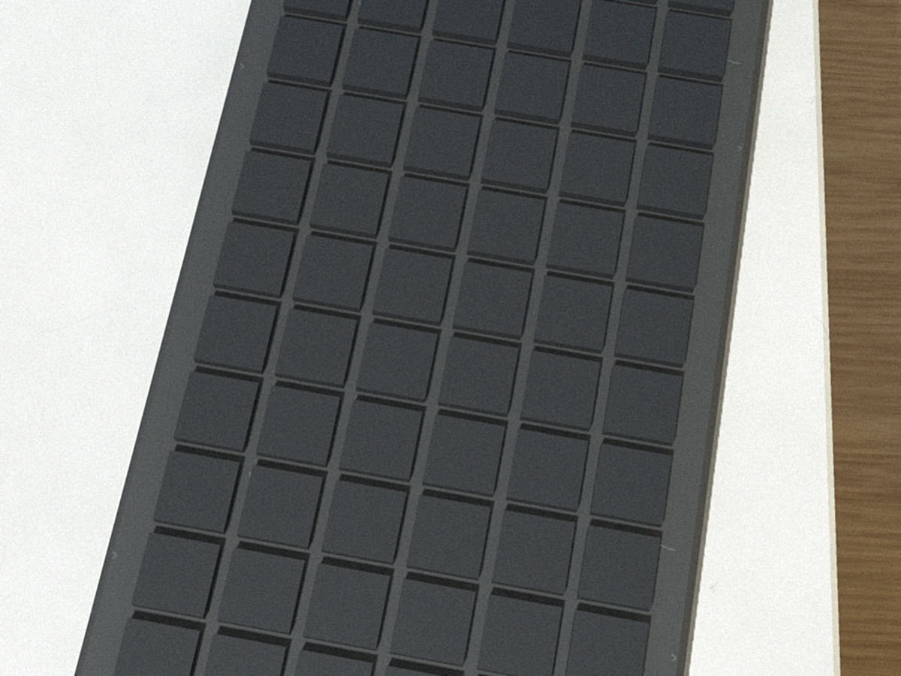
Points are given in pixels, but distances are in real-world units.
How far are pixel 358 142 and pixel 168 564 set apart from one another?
110mm

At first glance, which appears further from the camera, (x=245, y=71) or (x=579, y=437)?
(x=245, y=71)

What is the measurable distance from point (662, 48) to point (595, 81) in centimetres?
1.9

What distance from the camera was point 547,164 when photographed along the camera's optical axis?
1.172 ft

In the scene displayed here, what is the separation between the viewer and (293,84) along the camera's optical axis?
1.206ft

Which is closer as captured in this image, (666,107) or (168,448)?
(168,448)

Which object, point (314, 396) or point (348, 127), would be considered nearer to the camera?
point (314, 396)

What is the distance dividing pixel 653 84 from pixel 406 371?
0.097 meters

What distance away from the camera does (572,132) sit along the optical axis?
0.363m

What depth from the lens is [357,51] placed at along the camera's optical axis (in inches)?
14.46

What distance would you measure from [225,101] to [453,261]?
2.80 inches

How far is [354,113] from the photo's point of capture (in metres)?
0.362

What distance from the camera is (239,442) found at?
0.334m

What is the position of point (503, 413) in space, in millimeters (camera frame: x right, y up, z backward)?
(12, -17, -336)

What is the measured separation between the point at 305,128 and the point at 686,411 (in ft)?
0.374

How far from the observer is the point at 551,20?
0.371 meters

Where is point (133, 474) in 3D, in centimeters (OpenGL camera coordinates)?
(-7.1, -3.1, -33.4)

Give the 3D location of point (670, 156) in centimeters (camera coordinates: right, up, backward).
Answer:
(5.3, 4.4, -35.8)

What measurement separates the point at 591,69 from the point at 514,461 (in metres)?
0.102

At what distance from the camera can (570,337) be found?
1.123 ft

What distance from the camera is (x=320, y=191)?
13.96 inches
